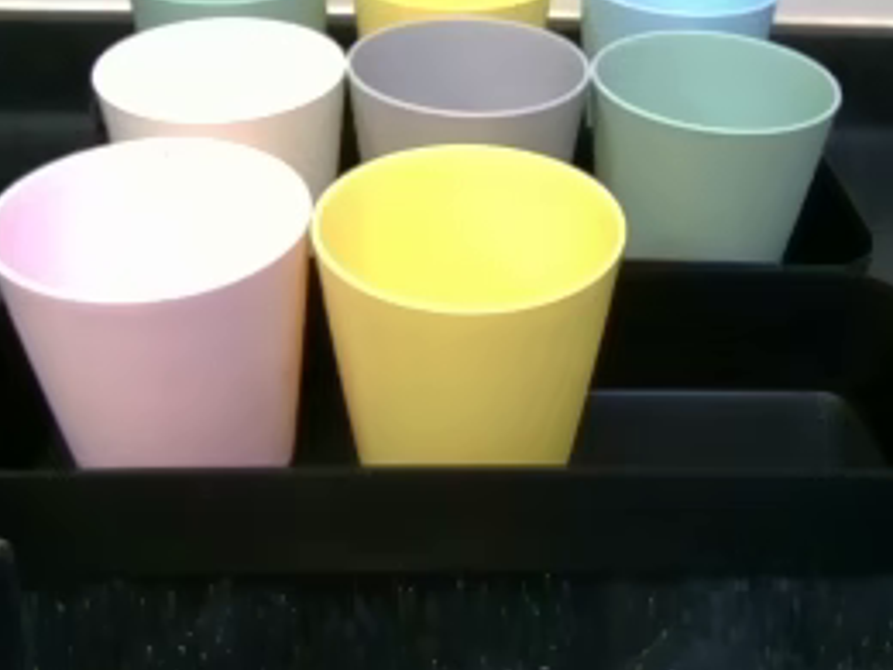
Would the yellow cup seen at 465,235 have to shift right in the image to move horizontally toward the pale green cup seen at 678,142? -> yes
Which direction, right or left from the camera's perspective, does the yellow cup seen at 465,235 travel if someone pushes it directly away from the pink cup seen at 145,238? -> right
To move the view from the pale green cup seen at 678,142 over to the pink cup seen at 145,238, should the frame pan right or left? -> left
